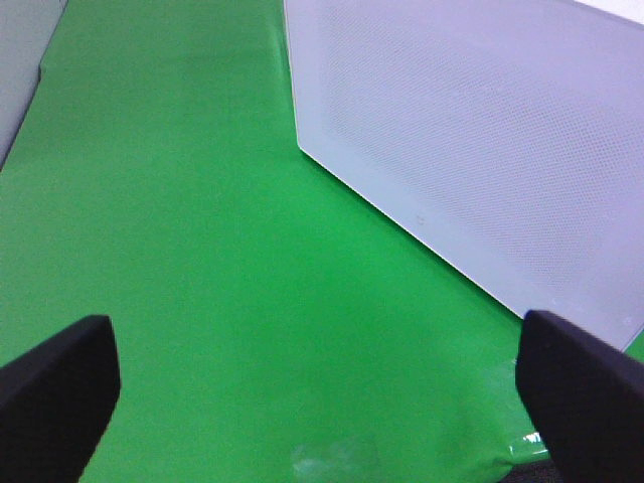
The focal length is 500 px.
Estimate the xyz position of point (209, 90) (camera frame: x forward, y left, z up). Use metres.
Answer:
(0.633, 0.140, 0.164)

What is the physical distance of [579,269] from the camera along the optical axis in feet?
0.98

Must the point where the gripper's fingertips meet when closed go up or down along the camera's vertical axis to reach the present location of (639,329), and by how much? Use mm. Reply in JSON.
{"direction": "down", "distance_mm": 31}

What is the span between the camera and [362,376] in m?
0.37

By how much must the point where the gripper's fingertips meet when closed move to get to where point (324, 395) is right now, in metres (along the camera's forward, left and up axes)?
(0.242, -0.003, -0.097)

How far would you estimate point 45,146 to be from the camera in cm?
57.6

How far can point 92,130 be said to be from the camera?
591 mm

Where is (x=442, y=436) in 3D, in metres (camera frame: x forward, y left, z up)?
(0.339, -0.083, -0.147)

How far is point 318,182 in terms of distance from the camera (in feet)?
1.68

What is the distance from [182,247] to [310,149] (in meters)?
0.16

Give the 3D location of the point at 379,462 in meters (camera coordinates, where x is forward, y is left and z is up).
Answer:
(0.331, -0.039, -0.160)

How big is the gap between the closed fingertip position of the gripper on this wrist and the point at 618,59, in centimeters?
19.0

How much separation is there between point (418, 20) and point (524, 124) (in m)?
0.09

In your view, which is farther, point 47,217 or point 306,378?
point 47,217

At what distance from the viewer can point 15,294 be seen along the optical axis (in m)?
0.44

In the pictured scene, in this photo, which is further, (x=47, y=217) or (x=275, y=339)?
(x=47, y=217)

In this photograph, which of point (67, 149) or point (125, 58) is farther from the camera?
point (125, 58)

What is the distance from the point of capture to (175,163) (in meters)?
0.54

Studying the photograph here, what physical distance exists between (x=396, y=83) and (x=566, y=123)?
0.400 ft

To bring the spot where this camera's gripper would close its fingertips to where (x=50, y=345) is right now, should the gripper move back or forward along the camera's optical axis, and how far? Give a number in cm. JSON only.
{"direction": "back", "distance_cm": 2.2}

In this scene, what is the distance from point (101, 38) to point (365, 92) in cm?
53.3

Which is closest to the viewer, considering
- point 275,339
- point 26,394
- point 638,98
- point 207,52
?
point 26,394

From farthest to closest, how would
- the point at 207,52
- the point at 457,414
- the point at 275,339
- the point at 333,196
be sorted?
the point at 207,52 → the point at 333,196 → the point at 275,339 → the point at 457,414

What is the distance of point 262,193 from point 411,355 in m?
0.22

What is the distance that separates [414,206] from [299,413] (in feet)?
0.59

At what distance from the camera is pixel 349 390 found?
1.194ft

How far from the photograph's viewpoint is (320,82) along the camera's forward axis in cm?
42.3
